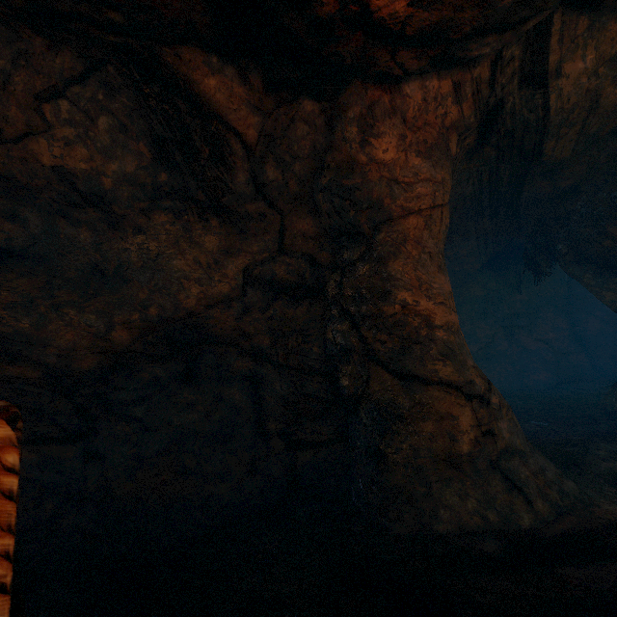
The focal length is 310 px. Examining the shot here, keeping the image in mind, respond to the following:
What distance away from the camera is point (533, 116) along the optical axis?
13.3ft

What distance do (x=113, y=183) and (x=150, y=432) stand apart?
3061mm

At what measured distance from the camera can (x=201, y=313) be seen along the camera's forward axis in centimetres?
406

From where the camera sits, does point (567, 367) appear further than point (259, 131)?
Yes

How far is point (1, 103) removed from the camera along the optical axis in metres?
3.08

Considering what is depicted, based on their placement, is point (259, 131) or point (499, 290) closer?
point (259, 131)

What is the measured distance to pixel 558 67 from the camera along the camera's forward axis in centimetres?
377

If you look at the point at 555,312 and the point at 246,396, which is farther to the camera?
the point at 555,312

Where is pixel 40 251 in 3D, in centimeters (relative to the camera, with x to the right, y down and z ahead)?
(-334, -71, 383)

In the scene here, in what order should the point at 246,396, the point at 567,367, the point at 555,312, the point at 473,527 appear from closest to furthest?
the point at 473,527, the point at 246,396, the point at 567,367, the point at 555,312

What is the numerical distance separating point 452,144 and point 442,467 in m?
3.95

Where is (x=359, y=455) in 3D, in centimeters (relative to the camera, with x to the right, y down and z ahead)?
(66, 191, 401)

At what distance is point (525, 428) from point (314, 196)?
6.15 meters

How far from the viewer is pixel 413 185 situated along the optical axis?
3.79 metres

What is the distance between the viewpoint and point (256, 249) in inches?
175

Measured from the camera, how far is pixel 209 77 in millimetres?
3420

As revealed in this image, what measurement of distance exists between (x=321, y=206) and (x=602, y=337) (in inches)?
548

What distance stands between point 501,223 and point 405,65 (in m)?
6.31

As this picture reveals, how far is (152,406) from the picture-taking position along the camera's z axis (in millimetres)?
3832

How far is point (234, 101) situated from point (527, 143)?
4.14m

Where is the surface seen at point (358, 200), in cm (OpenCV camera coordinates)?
(64, -141, 400)

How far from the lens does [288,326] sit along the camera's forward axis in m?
4.53

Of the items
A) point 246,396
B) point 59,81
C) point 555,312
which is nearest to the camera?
point 59,81
